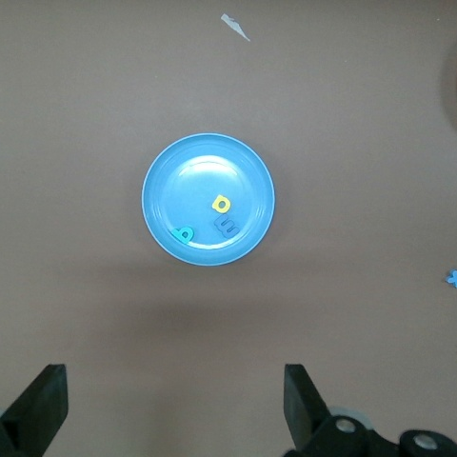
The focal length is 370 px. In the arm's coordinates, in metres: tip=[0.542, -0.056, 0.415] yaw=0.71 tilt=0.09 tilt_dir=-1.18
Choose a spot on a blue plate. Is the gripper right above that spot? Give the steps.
Blue plate: pixel (208, 195)
Where the gripper would land: (200, 227)
Offset right in the image: about 0.013 m
Offset up in the image: about 0.048 m
Image right, in the arm's axes = (cos(yaw), sin(yaw)) = (cos(0.71), sin(0.71)) = (0.758, 0.652)
Image up, in the arm's axes = (-sin(yaw), cos(yaw)) = (-0.652, 0.758)
Move = offset right * image right + offset up * image up = 0.013 * (0.758, 0.652) + 0.048 * (-0.652, 0.758) = (-0.021, 0.045) m
Target = tip + move = (0.542, -0.056) + (-0.021, 0.045) = (0.521, -0.011) m
Distance to move = sqrt((-0.021)^2 + 0.045^2) = 0.050 m
Lined up (within 0.02 m)? 0.050 >= 0.02, so no
